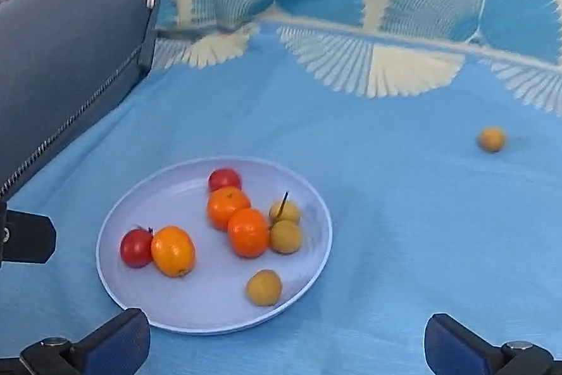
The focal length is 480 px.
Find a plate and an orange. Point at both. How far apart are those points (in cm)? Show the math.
Plate: at (206, 302), depth ≈ 35.1 cm
Orange: at (171, 245), depth ≈ 36.0 cm
Offset across the image ≈ 5.1 cm
Depth offset = 36.0 - 35.1 = 0.9 cm
Straight-line distance = √(offset across the image² + depth offset²) = √(5.1² + 0.9²) = 5.2 cm
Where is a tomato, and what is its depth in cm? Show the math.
Location: (136, 245)
Opposite edges: (136, 228), (136, 268)
Apparent size = 268 - 228 = 40 px
Real size ≈ 3.3 cm
Distance from the camera = focal length × real size / apparent size = 480 × 3.3 / 40 = 39.6 cm
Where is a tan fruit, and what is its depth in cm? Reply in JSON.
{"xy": [262, 288], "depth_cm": 34.2}
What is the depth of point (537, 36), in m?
0.577
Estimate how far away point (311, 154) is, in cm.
48.1
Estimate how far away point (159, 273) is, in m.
0.371
